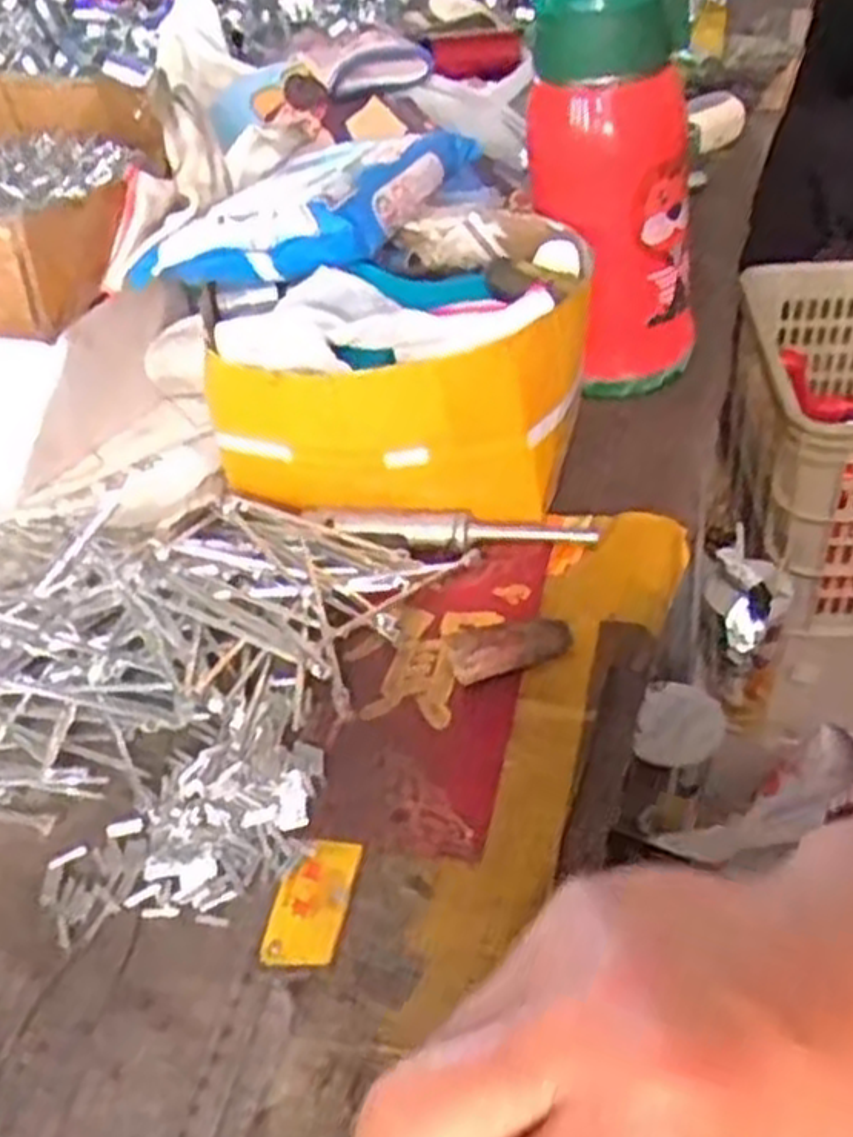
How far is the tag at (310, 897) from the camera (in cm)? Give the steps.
Edge pixels: (330, 841), (290, 969)
Real size across the line of sight ≈ 4.5 cm
Size in pixels = √((330 − 290)² + (969 − 841)²) = 134 px
Focal length ≈ 1100 px
Distance = focal length × real size ÷ size in pixels = 1100 × 4.5 ÷ 134 = 36.9 cm
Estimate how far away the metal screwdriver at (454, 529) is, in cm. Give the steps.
Edge pixels: (325, 525), (600, 532)
Real size across the line of sight ≈ 12.4 cm
Size in pixels = √((600 − 325)² + (532 − 525)²) = 275 px
Distance = focal length × real size ÷ size in pixels = 1100 × 12.4 ÷ 275 = 49.6 cm
